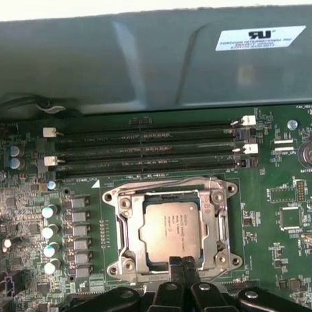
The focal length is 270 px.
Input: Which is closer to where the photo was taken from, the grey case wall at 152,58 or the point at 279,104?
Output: The grey case wall at 152,58 is in front.
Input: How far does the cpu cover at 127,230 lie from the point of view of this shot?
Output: Looks like 19.8 cm.
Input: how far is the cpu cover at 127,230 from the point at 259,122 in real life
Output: Close to 13.0 cm.
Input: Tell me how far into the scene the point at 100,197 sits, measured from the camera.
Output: The depth is 20.5 cm.
